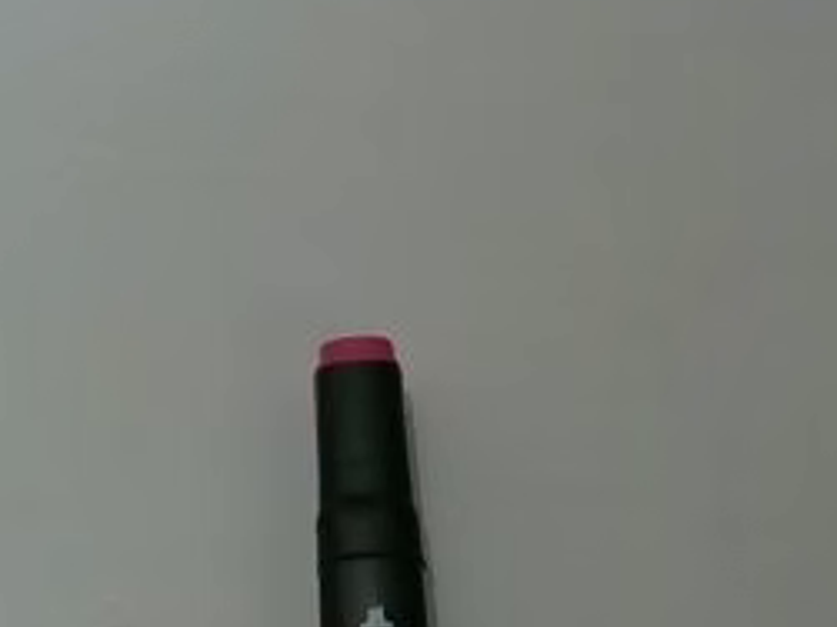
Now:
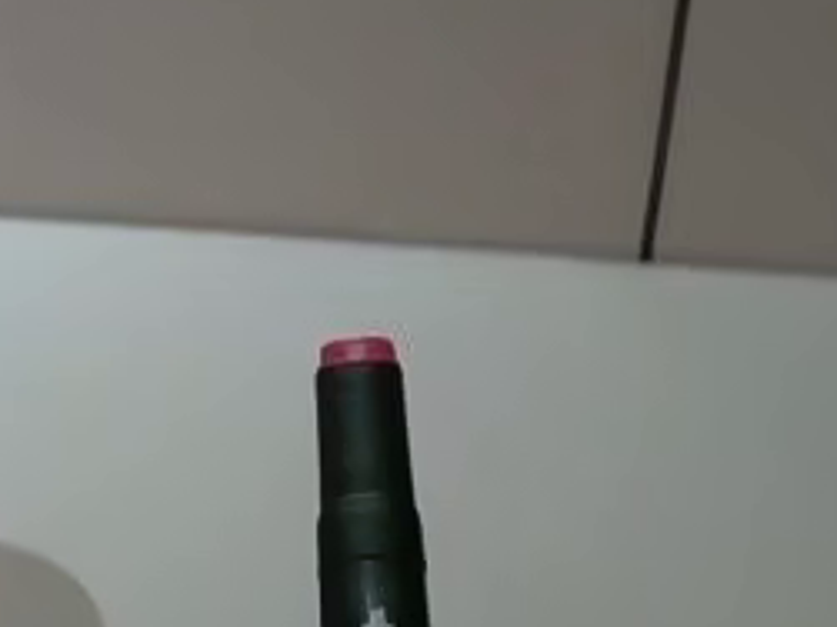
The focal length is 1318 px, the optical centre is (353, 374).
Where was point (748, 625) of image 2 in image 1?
[621, 112]
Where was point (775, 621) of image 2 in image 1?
[652, 105]
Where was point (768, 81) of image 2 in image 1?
out of view
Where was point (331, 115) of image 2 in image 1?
out of view
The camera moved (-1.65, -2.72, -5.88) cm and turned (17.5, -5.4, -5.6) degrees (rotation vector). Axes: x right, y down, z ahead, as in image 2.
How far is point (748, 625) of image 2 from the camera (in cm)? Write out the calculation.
Match in image 1: (621, 112)
Lens distortion: small
Without the rotation = (621, 112) rotated by (-17.5, 5.4, 5.6) degrees = (755, 551)
Parallax in y = 551 − 625 = -74 px
Pixels from centre = 551 − 374 = 177 px
Depth = (focal length × move down − pixels from centre × move ahead) ÷ parallax = (1318 × (-2.72) − 177 × (-5.88)) ÷ (-74) = (-3584.96 − (-1040.76)) ÷ (-74) = -2544.2 ÷ (-74) = 34.4 cm
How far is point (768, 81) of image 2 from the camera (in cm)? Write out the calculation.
Match in image 1: out of view, so can't triangulate
Estimated depth ≈ 47.2 cm
